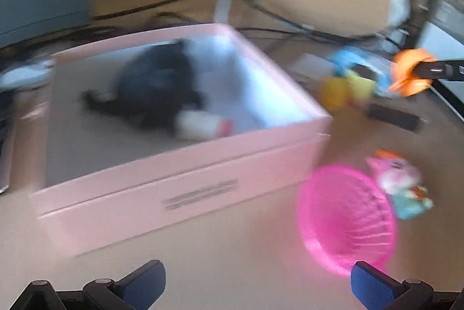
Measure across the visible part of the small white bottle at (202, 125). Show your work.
Physical span ~ 4.9 cm
Edges: (175, 122), (231, 130)
Apparent span = sqrt((231 - 175)**2 + (130 - 122)**2) = 57 px
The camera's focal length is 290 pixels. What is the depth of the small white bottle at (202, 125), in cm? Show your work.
Distance from the camera = focal length * physical span / apparent span = 290 * 4.9 / 57 = 24.9 cm
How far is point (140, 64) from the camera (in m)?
0.213
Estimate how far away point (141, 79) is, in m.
0.209
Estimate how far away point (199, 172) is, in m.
0.172
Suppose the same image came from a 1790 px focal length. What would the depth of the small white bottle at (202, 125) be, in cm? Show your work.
Distance from the camera = focal length * physical span / apparent span = 1790 * 4.9 / 57 = 153.9 cm
